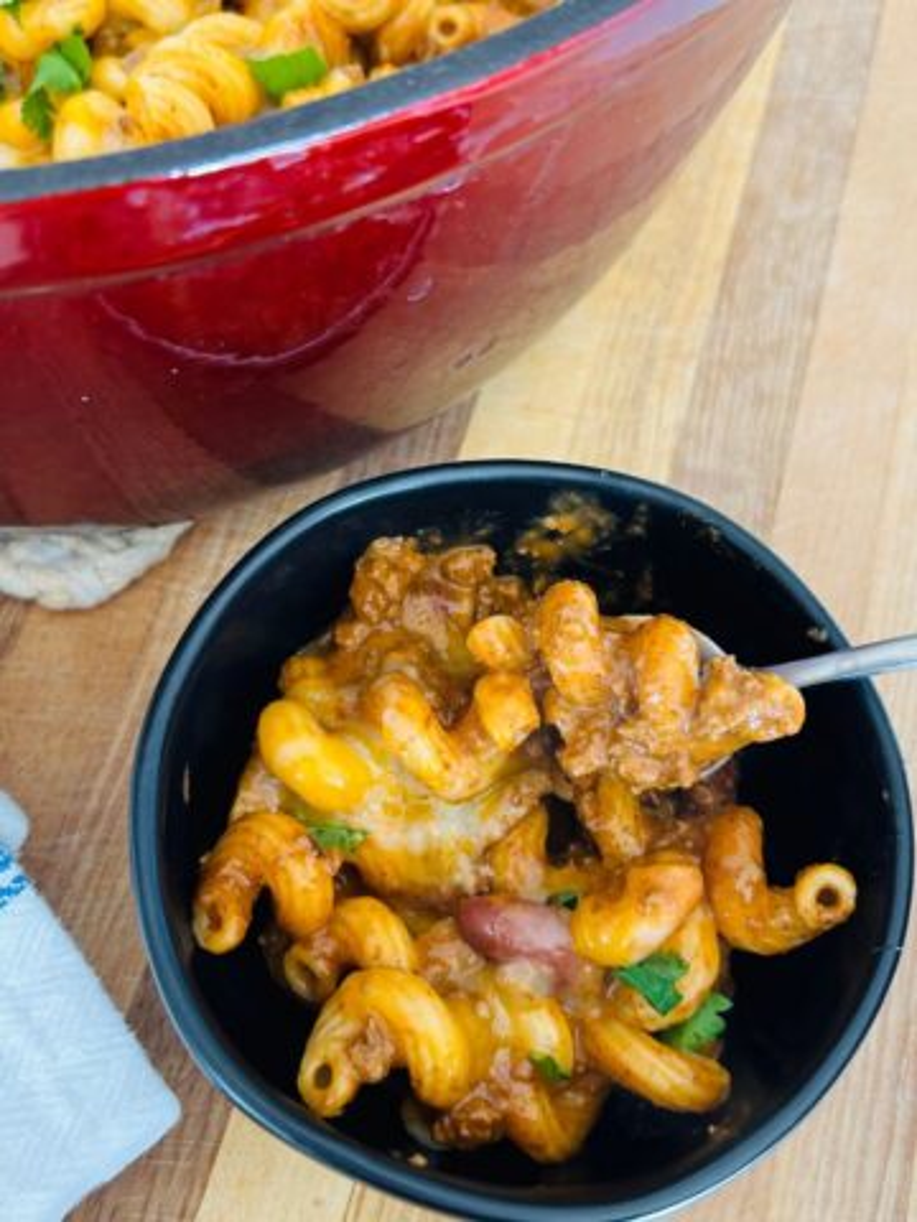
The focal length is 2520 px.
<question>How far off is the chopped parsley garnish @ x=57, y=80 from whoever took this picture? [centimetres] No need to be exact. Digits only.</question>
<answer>55</answer>
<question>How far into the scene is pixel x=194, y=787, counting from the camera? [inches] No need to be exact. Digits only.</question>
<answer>21</answer>
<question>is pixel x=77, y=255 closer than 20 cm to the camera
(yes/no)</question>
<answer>No</answer>
